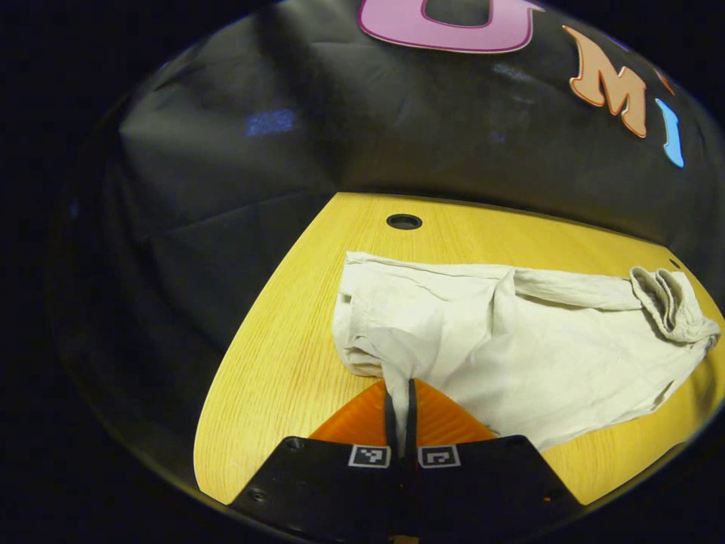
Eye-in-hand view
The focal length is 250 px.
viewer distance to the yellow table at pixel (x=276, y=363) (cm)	16
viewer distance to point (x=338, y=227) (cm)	34
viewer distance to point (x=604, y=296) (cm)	17
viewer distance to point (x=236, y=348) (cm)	17
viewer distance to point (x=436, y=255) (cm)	28
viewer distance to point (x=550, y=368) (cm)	13
